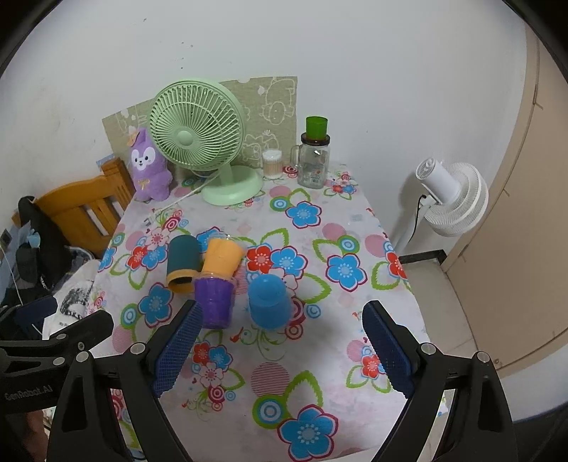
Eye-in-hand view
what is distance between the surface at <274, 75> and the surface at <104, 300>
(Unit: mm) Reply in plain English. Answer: In the real scene, the surface at <274, 75> and the surface at <104, 300> are separated by 690 millimetres, point to point.
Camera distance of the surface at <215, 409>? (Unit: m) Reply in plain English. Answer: The estimated depth of the surface at <215, 409> from the camera is 0.25 metres.
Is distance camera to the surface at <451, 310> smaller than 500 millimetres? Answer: No
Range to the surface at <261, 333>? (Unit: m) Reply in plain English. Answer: Along the camera's viewing axis, the surface at <261, 333> is 0.33 metres out.
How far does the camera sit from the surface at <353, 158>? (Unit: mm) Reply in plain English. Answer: The range from the camera to the surface at <353, 158> is 669 millimetres.
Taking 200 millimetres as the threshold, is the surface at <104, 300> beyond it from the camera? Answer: Yes
